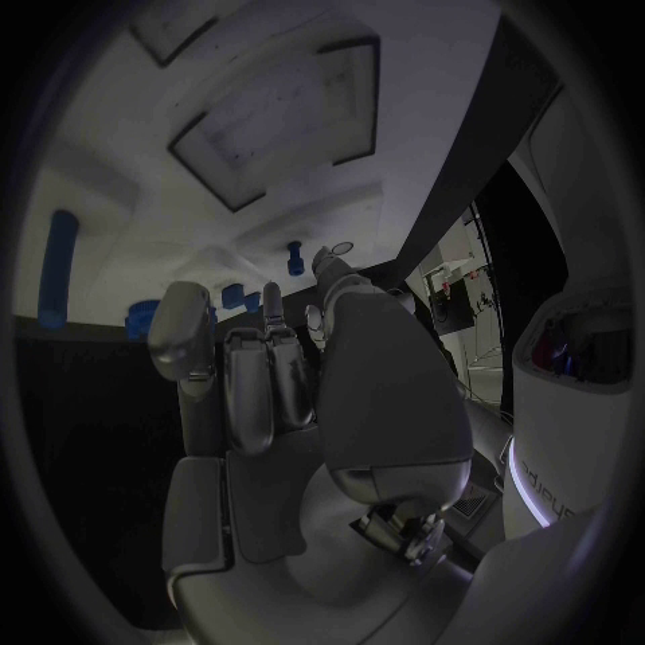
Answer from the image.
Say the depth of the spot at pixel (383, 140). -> 69 mm
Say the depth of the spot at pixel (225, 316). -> 285 mm
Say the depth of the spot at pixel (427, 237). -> 206 mm
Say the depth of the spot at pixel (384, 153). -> 77 mm
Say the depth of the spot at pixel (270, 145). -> 65 mm
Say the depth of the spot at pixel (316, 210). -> 110 mm
